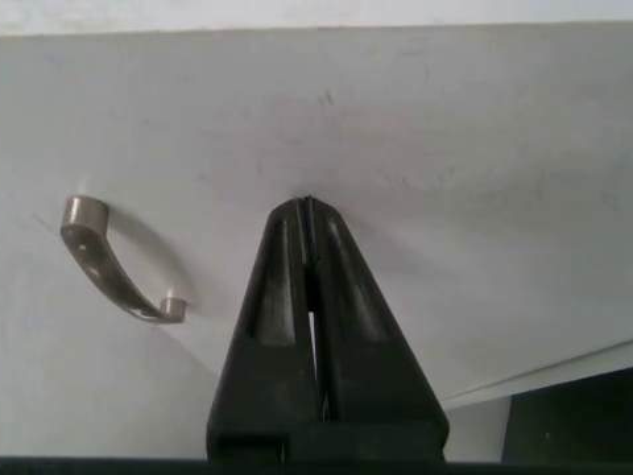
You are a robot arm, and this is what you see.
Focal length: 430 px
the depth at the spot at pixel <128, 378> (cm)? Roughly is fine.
78 centimeters

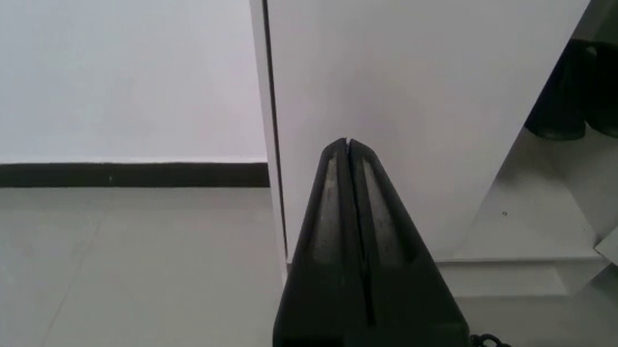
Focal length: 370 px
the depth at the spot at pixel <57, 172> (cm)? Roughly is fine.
76 centimeters

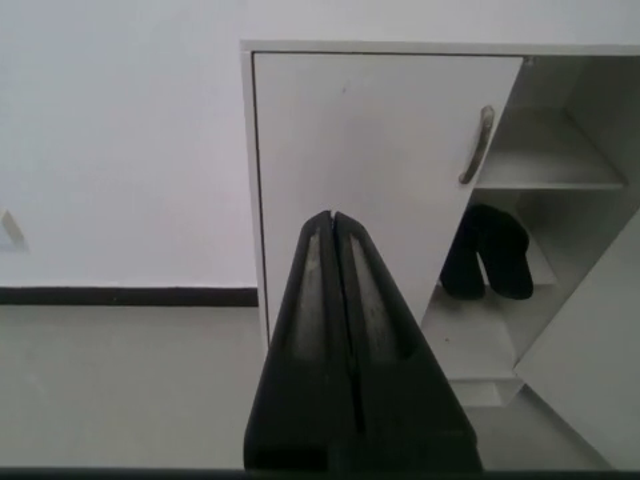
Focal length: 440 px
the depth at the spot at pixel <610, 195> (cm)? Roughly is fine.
63 centimeters

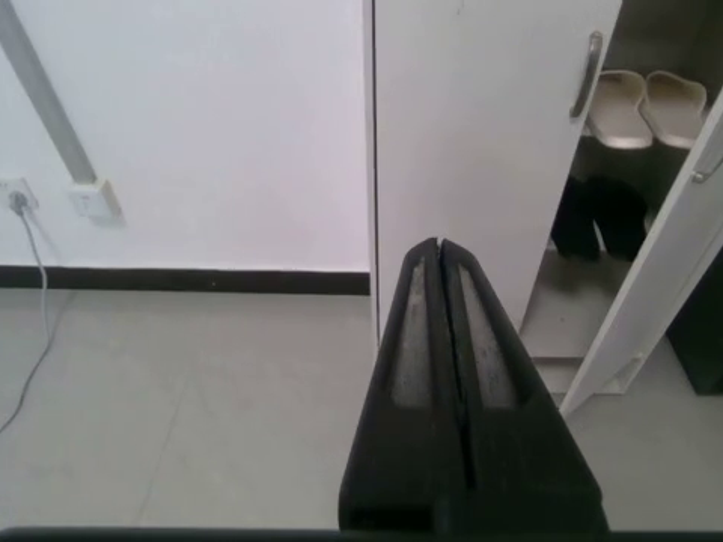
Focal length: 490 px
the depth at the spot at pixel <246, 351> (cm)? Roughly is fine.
106 centimeters

